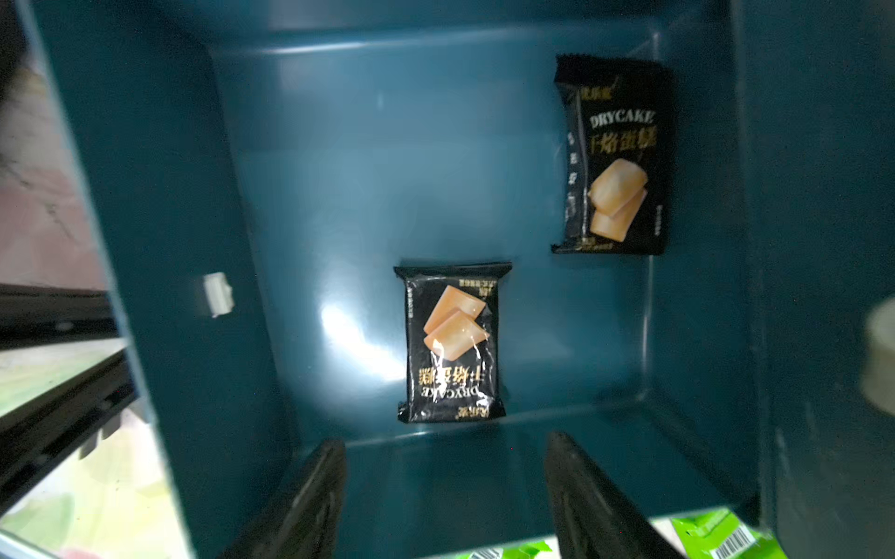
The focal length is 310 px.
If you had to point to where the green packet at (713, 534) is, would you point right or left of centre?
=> right
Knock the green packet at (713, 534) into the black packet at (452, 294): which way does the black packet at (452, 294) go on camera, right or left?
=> left
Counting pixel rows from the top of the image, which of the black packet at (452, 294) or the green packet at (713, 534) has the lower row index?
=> the black packet
